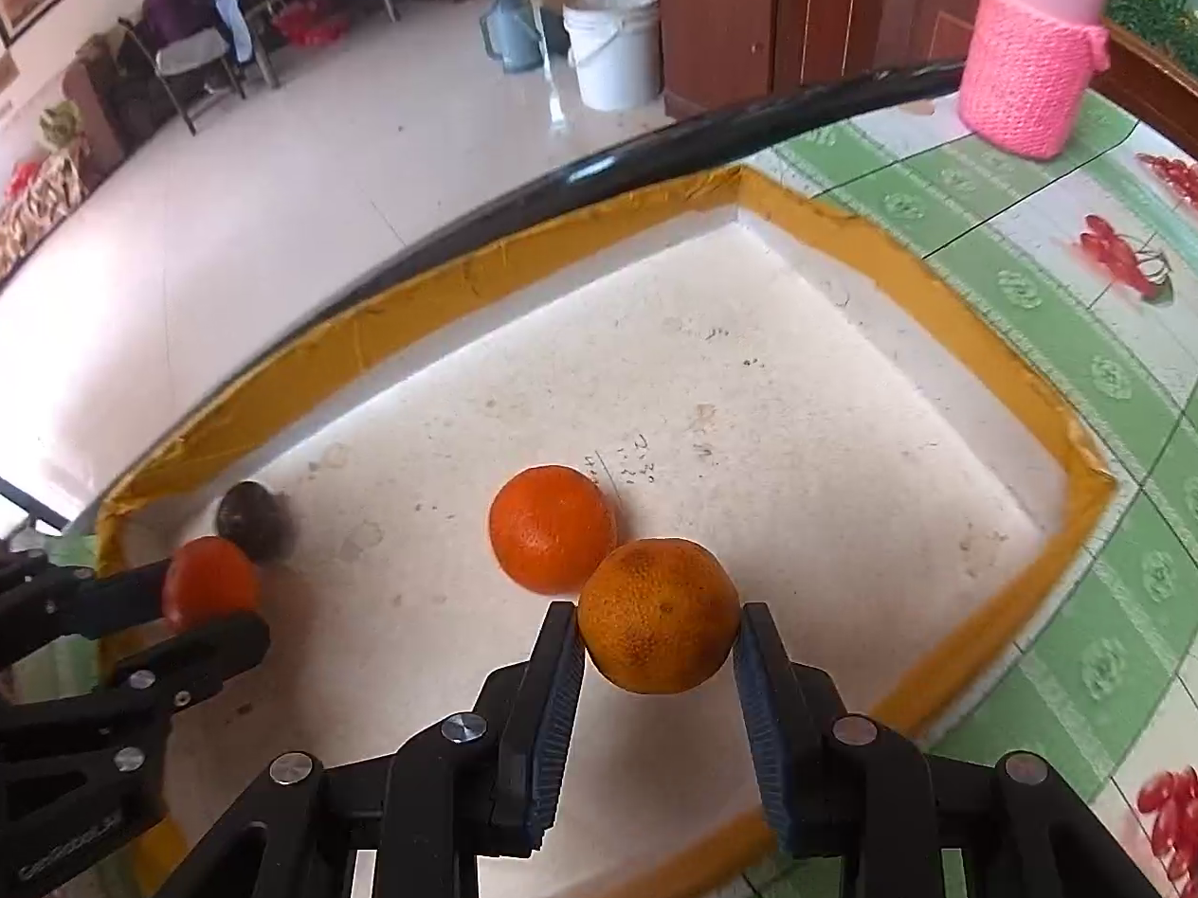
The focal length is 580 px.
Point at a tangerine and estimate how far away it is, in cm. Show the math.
Position in the image: (553, 526)
Edge pixels: (509, 576), (588, 479)
Apparent size = sqrt((588 - 509)**2 + (576 - 479)**2) = 125 px
Real size ~ 3.3 cm
Depth = focal length * real size / apparent size = 580 * 3.3 / 125 = 15.3 cm
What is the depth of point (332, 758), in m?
0.14
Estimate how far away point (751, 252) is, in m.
0.23
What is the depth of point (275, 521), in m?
0.17
